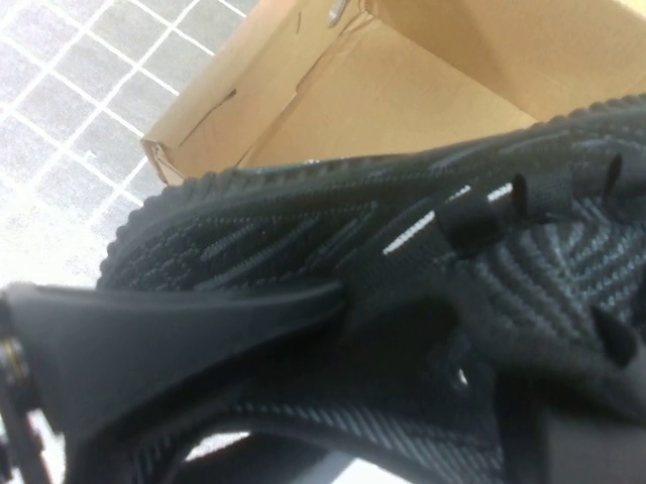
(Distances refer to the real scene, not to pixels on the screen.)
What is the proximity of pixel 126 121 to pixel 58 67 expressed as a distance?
0.213 feet

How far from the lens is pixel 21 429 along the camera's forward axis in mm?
88

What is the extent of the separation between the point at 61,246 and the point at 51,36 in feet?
0.513

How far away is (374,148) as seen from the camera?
414mm

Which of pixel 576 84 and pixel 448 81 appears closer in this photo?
pixel 576 84

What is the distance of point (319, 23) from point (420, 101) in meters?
0.093

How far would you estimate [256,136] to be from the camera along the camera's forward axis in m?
0.405

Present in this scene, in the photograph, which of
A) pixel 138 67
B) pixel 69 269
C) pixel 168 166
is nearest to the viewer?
pixel 168 166

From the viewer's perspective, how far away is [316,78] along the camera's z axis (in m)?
0.425

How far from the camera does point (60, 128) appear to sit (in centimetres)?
42.0

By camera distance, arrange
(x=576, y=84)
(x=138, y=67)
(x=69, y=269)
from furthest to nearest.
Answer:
(x=138, y=67)
(x=69, y=269)
(x=576, y=84)

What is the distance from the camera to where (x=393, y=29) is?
0.428 meters

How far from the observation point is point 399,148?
0.414m

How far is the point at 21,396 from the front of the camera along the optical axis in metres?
0.088

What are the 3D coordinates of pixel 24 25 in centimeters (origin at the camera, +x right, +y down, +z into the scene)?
(-20.8, -16.1, 43.9)

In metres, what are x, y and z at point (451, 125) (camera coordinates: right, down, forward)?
(0.094, -0.085, 0.417)

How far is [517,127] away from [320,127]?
13.4 centimetres

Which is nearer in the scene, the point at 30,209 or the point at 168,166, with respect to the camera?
the point at 168,166

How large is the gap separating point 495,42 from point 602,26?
0.070 meters

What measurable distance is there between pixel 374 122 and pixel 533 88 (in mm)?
103

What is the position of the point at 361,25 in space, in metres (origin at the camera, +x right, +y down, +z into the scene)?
(0.033, -0.158, 0.429)

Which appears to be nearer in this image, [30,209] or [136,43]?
[30,209]

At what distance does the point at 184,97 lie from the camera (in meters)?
0.290
